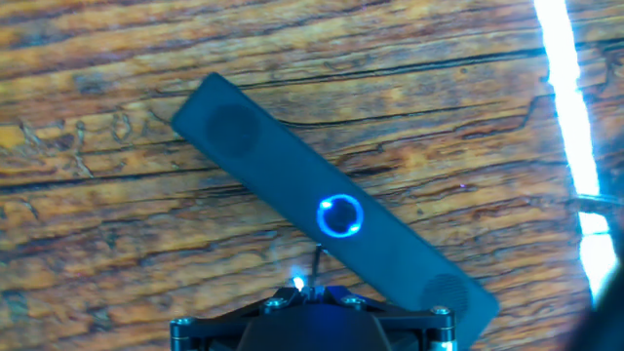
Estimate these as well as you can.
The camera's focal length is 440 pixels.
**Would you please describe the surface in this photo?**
It is a brown wooden surface with visible grain and dark cracks.

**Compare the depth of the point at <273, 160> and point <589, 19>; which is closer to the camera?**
point at <273, 160>

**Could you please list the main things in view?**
A dark bar-like object with a ring on it, a bright strip at the right, and part of a gripper are in view.

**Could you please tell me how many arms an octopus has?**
An octopus has eight arms.

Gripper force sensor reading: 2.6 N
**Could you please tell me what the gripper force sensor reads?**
2.6 N

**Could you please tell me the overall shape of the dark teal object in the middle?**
A long, narrow rectangle

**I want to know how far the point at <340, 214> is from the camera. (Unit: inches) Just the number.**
14.4

